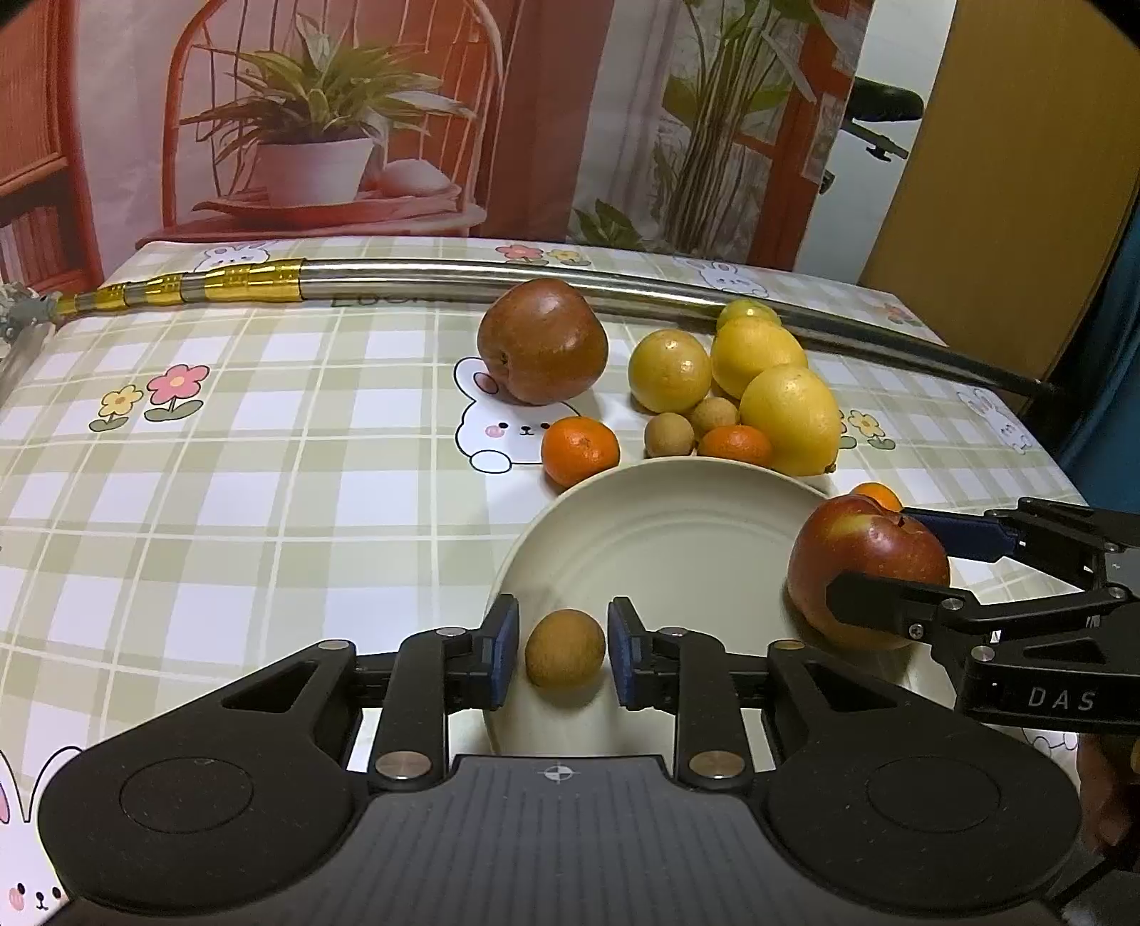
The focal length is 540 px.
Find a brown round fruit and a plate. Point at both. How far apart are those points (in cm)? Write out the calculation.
Brown round fruit: at (543, 345), depth ≈ 25.1 cm
Plate: at (695, 538), depth ≈ 22.7 cm
Offset in the image plane ≈ 11.2 cm
Depth offset = 25.1 - 22.7 = 2.4 cm
Straight-line distance = √(offset in the image plane² + depth offset²) = √(11.2² + 2.4²) = 11.5 cm
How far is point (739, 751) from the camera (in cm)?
6.3
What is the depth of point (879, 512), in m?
0.177
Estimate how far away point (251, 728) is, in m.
0.062
